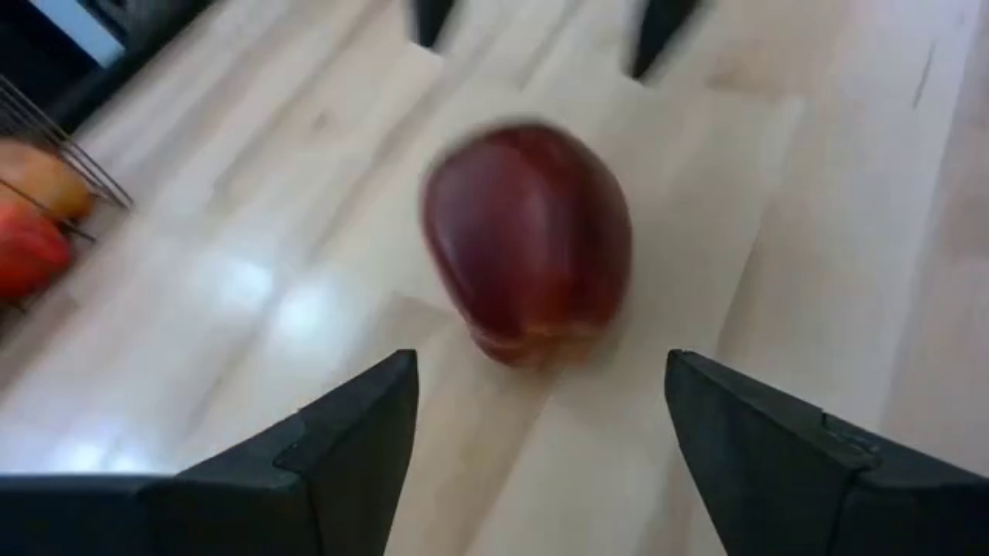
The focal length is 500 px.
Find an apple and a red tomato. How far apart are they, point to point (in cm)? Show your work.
Apple: pixel (527, 226), depth ~ 13.8 cm
Red tomato: pixel (36, 252), depth ~ 30.3 cm
Offset in the image plane ~ 29.1 cm
Depth offset = 30.3 - 13.8 = 16.5 cm
Total distance = sqrt(offset in the image plane**2 + depth offset**2) = sqrt(29.1**2 + 16.5**2) = 33.5 cm
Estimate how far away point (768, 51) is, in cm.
22.1
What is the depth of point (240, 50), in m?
0.407
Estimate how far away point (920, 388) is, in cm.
13.8
